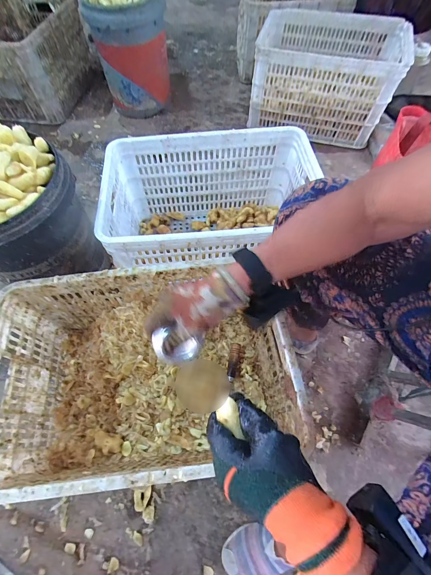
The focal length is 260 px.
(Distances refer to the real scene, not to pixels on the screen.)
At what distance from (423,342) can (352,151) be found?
982mm

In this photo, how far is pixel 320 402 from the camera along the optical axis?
661mm

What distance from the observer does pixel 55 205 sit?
518 mm

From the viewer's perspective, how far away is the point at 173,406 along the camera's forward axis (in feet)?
1.948

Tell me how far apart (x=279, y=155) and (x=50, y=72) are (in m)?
1.003

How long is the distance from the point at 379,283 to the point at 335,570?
329mm

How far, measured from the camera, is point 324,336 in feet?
2.454

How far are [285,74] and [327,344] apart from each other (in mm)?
938

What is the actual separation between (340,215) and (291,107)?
98.7 centimetres

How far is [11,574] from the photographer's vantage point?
1.584ft

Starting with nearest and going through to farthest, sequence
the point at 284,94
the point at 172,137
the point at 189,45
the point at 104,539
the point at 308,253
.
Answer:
the point at 308,253 → the point at 104,539 → the point at 172,137 → the point at 284,94 → the point at 189,45

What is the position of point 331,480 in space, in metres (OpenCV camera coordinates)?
(0.254, 0.426, 0.569)

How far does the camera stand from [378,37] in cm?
114.6

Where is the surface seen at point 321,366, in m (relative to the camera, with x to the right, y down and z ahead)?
(0.278, 0.214, 0.704)

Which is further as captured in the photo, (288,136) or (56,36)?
(56,36)

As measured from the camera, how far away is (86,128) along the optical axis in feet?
3.762

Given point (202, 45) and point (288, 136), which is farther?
point (202, 45)

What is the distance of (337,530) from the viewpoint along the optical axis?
0.174 m

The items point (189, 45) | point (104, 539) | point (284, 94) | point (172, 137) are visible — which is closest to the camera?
point (104, 539)

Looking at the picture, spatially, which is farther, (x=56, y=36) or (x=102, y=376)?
(x=56, y=36)

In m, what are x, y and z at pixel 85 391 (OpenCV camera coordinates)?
(-0.311, 0.251, 0.602)

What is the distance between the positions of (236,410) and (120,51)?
1.277 metres

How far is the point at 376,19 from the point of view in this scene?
112.6 cm
